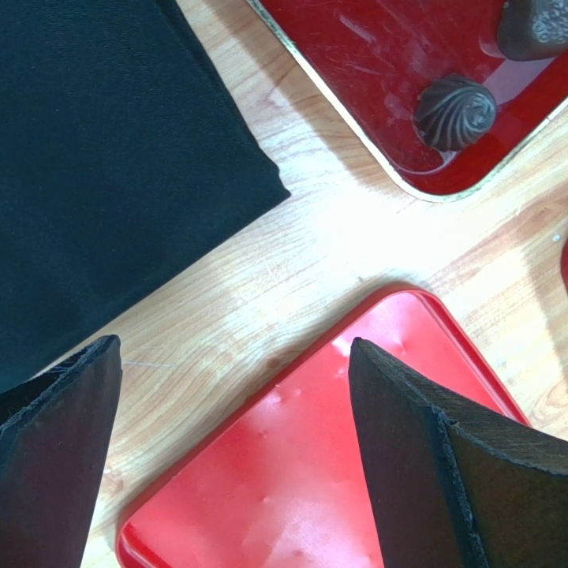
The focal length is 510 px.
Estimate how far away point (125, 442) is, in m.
0.23
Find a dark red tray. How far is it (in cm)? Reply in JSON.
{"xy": [375, 48], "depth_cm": 19.8}
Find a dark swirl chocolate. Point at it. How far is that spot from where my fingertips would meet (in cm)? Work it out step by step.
Where the fingertips would meet: pixel (234, 354), depth ≈ 14.9 cm
Dark swirl chocolate: pixel (455, 113), depth ≈ 19.2 cm
Forward = object depth - fingertip depth = 19.2 - 14.9 = 4.3 cm
Right of the fingertips ≈ 8.3 cm
Down from the fingertips ≈ -8.5 cm
Distance = √(forward² + right² + down²) = √(4.3² + 8.3² + (-8.5)²) = 12.6 cm
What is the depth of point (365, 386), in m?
0.13
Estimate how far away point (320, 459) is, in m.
0.25
